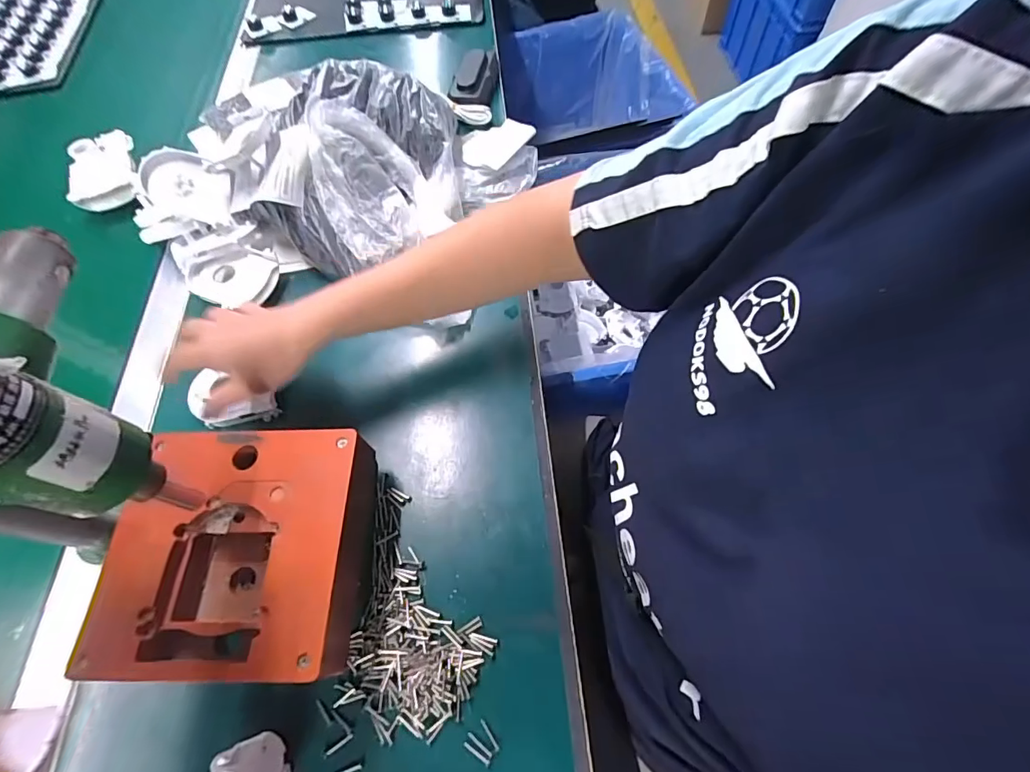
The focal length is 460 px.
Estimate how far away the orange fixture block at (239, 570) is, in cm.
31.9
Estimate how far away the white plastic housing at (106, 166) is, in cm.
53.2
